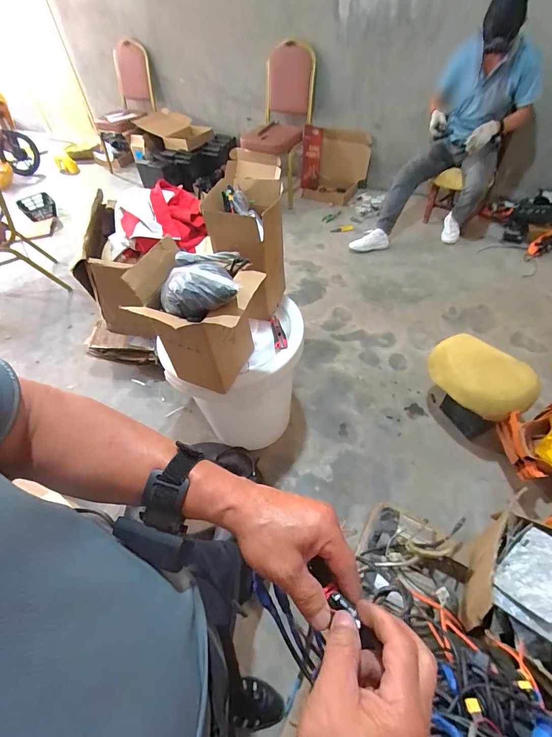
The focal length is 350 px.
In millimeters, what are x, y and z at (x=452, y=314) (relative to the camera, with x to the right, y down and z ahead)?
(884, -271, 1770)

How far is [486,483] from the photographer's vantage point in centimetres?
127.8

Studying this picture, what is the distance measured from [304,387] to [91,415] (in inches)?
51.08

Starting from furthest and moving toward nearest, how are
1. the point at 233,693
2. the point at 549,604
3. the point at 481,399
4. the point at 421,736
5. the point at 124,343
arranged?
the point at 124,343 > the point at 481,399 > the point at 233,693 > the point at 549,604 > the point at 421,736

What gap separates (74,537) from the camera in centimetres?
22.9

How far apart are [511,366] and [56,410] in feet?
4.280

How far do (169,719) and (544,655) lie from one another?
0.924 m

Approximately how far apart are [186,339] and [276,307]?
0.394 meters

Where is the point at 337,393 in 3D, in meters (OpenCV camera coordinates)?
(0.272, 0.109, 1.570)

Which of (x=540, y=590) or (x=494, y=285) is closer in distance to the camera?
(x=540, y=590)

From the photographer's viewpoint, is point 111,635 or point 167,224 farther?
point 167,224

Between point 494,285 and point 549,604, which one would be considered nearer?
point 549,604

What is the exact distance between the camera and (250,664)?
997 mm

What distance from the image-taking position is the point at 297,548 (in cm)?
28.6

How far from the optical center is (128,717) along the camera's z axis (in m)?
0.206

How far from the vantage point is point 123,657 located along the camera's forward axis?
0.721 ft

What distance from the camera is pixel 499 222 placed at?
2.191m

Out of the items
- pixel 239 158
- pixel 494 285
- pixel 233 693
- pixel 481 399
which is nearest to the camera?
pixel 233 693

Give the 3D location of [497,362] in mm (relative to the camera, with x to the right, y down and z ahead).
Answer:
(754, -20, 1201)

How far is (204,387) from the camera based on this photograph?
1006 mm

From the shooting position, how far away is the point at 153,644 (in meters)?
0.251

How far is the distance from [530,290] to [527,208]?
62.2 cm

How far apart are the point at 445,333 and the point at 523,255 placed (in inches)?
30.38
